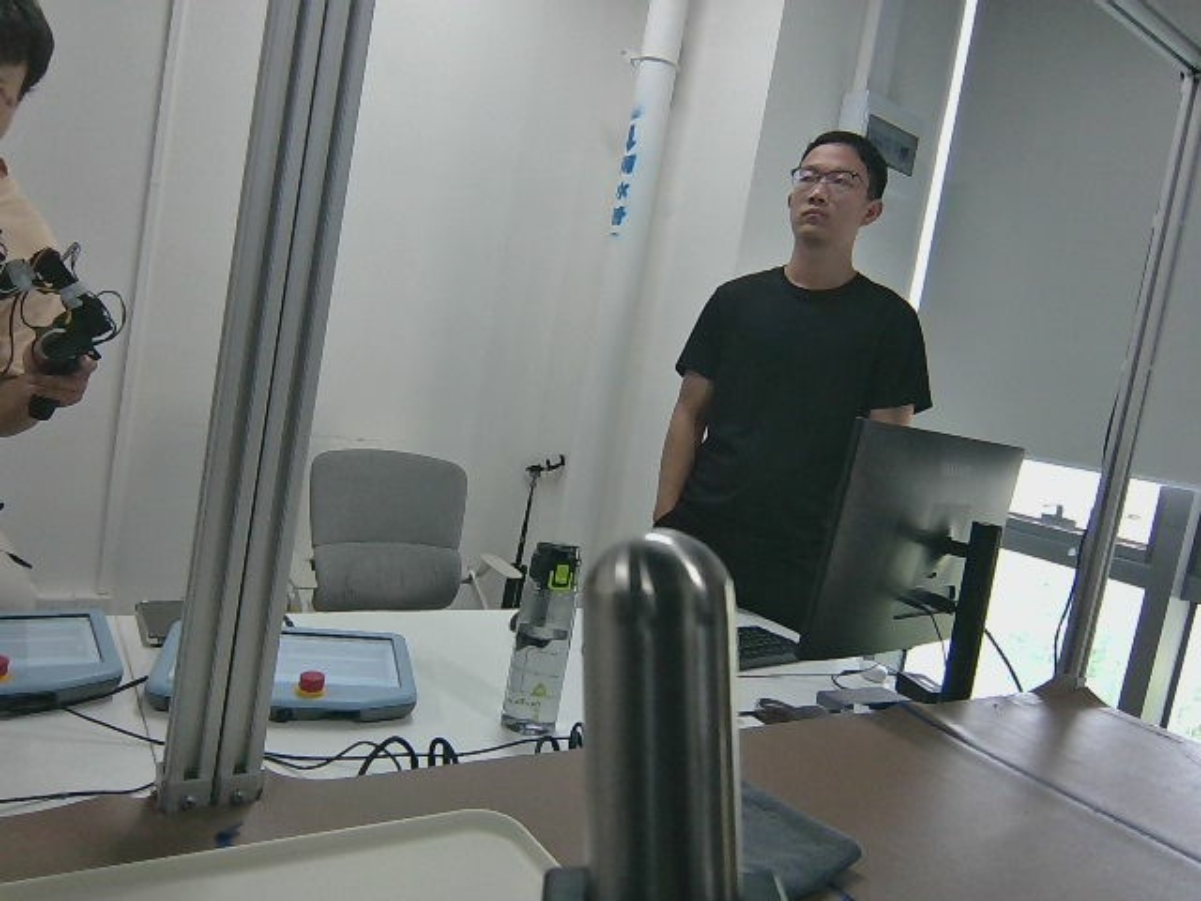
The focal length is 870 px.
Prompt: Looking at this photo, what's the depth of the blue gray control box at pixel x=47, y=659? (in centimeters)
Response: 98.0 cm.

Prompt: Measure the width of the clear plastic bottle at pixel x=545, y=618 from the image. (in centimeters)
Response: 6.7 cm.

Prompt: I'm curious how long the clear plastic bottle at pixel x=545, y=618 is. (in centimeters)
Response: 24.0 cm.

